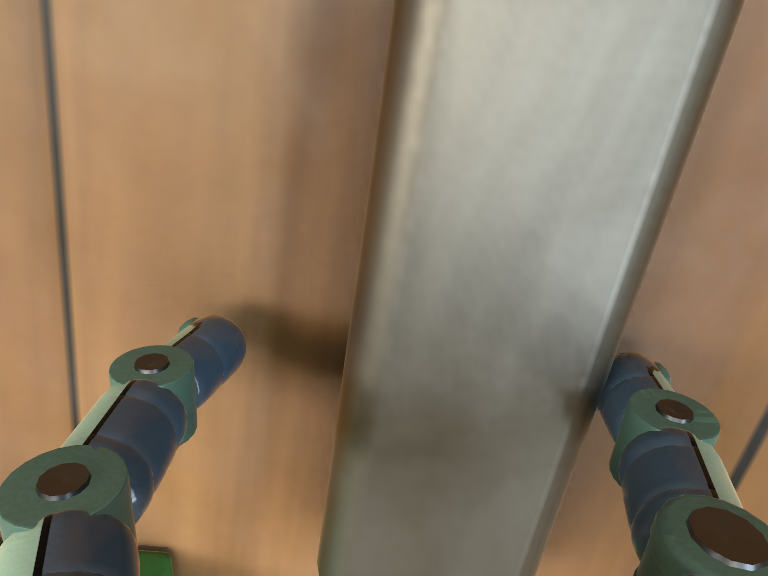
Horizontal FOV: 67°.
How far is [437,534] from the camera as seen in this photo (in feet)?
0.32

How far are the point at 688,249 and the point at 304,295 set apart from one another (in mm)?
65

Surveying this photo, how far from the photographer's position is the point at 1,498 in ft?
0.18

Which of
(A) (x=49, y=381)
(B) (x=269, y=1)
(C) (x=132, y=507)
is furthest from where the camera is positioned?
(A) (x=49, y=381)

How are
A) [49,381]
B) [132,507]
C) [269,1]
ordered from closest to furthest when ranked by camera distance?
1. [132,507]
2. [269,1]
3. [49,381]

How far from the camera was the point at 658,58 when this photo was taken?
0.216ft

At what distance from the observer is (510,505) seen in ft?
0.31

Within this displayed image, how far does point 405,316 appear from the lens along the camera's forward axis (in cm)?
8.0

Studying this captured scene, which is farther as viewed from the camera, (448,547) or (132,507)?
(448,547)

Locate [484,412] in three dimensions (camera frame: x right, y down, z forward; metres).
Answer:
(0.015, 0.018, 0.087)

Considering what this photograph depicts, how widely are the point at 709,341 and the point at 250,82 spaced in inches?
3.50

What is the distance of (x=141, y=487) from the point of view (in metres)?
0.06

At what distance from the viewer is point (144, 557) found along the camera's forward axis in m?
0.12

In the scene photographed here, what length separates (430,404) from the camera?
0.283ft

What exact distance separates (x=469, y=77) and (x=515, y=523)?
0.230 ft

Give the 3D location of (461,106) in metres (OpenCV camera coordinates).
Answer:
(0.009, -0.021, 0.068)

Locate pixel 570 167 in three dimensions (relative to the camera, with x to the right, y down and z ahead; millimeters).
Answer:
(23, -15, 71)

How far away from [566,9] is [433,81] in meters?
0.02

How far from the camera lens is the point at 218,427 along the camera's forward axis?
0.372 ft

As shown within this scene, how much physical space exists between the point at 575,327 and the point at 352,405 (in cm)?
3.5

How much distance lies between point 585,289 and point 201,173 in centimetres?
6.1

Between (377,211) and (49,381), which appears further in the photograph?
(49,381)
